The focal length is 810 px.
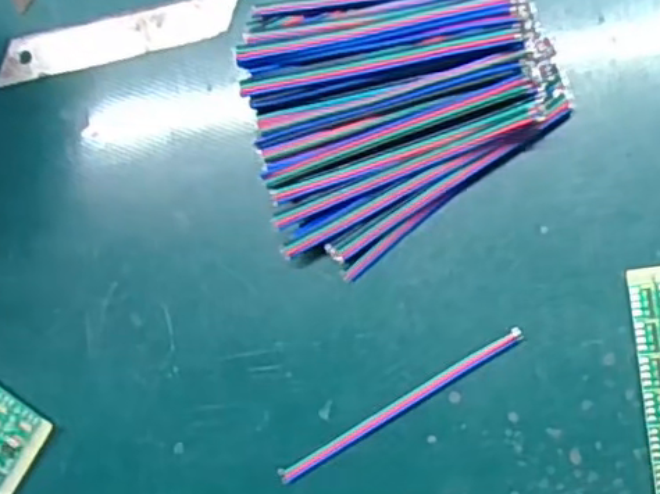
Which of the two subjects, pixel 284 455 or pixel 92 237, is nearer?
pixel 284 455

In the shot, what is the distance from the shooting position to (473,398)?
0.912 feet

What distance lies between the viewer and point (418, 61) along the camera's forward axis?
0.28 m

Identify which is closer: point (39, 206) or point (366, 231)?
point (366, 231)

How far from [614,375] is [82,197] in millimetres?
209

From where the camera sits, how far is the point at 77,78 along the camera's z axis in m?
0.33

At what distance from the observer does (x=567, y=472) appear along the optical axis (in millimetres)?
266

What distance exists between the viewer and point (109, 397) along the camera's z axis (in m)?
0.31

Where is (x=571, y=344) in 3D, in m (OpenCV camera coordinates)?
(0.084, 0.034, 0.272)

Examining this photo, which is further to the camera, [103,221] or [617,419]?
[103,221]

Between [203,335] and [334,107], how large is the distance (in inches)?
3.76

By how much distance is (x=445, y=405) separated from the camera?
0.917ft

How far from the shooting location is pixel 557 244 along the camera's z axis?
10.96 inches

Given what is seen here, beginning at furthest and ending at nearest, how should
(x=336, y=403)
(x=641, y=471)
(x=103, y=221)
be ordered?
1. (x=103, y=221)
2. (x=336, y=403)
3. (x=641, y=471)

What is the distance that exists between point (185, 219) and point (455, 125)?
108mm

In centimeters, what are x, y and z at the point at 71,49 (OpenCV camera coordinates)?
(-9.7, -7.4, 32.8)

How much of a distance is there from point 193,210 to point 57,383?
0.08m

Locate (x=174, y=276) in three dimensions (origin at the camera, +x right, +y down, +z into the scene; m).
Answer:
(-0.057, 0.012, 0.311)

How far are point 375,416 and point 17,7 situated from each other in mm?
210

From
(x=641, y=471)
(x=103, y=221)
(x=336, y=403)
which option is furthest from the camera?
(x=103, y=221)

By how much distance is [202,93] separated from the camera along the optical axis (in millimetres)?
315

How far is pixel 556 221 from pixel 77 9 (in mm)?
200

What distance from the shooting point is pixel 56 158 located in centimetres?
32.9
